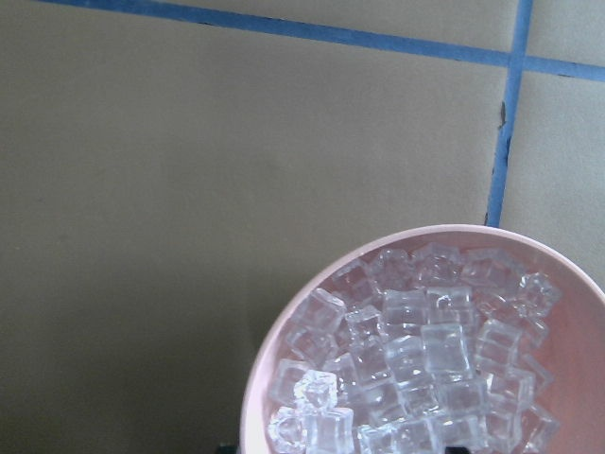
depth of the point at (342, 38)
Give it in centimeters. No need to be exact. Say it as you would aloud.
twenty-nine centimetres
depth of the point at (300, 367)
Give it in centimeters. No need to be exact. Say it as you would aloud.
twenty-six centimetres
depth of the point at (39, 87)
Give it in centimeters. No need to be exact. Say it as you would aloud.
twenty-eight centimetres
